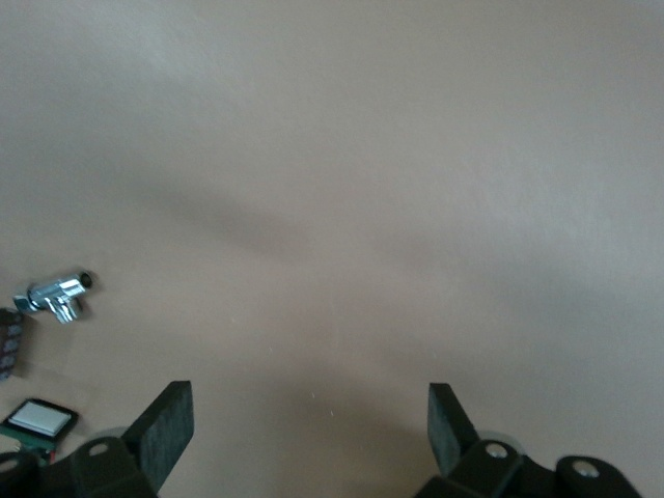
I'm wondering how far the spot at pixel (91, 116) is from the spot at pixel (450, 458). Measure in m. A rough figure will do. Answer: Straight line: 0.34 metres.
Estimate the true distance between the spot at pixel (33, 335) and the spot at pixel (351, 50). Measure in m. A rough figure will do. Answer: Around 0.37 metres, point to point.
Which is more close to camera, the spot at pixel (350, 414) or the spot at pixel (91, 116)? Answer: The spot at pixel (91, 116).
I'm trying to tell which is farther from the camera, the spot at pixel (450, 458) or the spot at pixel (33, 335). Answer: The farther one is the spot at pixel (33, 335).
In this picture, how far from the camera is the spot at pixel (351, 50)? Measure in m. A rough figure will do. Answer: Around 0.30 metres.
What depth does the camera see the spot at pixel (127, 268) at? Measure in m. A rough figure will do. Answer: About 0.35 metres.
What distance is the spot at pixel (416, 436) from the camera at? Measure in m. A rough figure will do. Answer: 0.38 metres.
